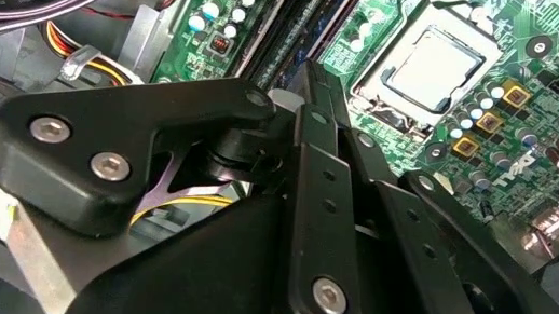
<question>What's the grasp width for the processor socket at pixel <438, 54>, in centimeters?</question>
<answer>Roughly 6.5 cm.</answer>
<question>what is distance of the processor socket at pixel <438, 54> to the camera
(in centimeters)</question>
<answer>Approximately 20.5 cm.</answer>
